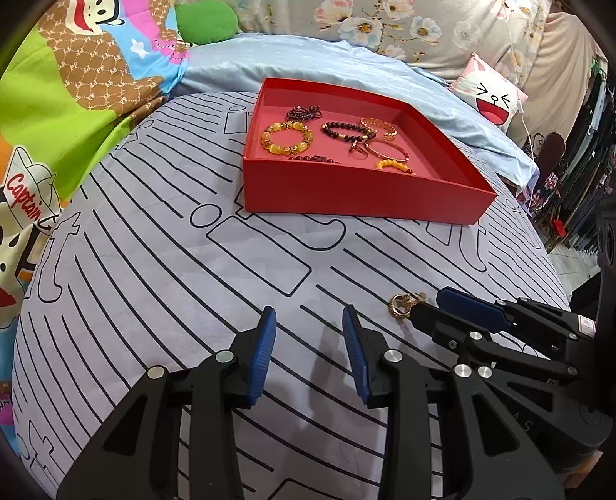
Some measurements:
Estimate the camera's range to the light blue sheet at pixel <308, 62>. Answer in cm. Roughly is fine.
45

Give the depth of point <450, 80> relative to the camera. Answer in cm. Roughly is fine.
85

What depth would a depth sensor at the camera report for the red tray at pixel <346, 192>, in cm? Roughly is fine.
16

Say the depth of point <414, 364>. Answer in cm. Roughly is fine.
7

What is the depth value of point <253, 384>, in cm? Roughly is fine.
7

